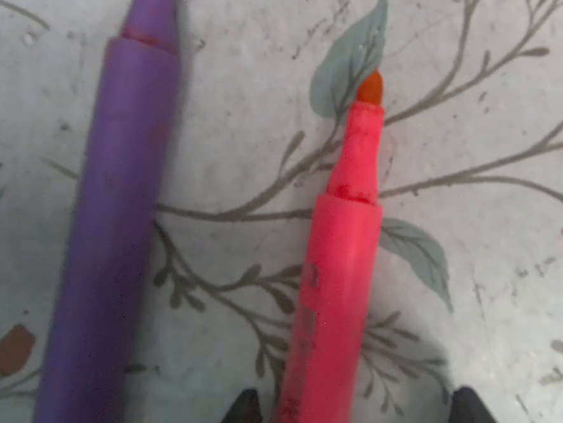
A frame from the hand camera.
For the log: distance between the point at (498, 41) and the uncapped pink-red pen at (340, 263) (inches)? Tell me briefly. Looks like 2.4in.
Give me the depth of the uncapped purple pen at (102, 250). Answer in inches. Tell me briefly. 3.7in or so.
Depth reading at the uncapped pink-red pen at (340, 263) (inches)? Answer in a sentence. It's about 3.5in away.
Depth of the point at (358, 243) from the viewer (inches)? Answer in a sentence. It's 3.4in away.
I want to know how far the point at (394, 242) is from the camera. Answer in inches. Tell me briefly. Around 3.9in.
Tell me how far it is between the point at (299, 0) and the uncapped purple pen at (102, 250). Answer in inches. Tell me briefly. Straight line: 2.6in.
